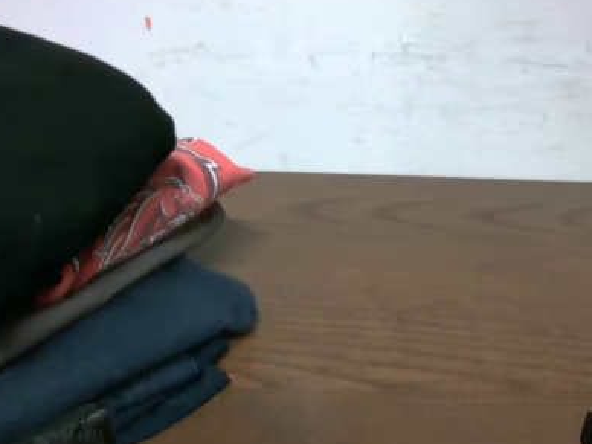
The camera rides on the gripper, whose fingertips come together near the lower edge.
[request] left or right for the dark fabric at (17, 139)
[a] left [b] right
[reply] a
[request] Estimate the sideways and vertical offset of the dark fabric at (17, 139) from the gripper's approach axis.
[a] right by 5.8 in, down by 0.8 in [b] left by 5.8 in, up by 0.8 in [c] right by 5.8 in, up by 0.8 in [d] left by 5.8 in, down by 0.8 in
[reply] b
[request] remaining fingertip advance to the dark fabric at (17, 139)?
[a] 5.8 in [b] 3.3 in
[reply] a
